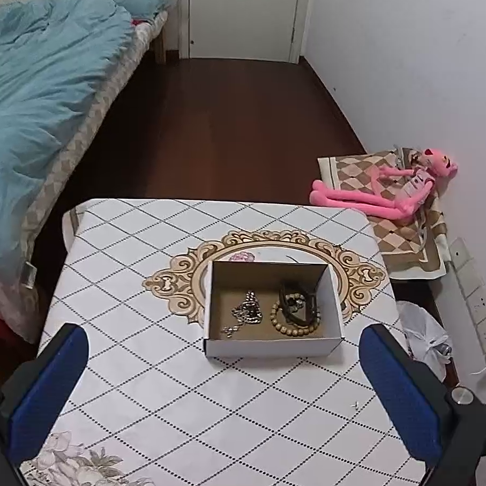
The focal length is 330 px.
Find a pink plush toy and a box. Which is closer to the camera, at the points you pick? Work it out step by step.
Pink plush toy: at (432, 164), depth ~ 82.1 cm
Box: at (226, 280), depth ~ 49.6 cm
Depths: 49.6 < 82.1
Answer: box
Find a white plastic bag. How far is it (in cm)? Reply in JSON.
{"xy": [428, 343], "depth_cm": 71.7}
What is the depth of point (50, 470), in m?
0.303
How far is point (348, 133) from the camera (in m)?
1.608
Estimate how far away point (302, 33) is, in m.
2.141
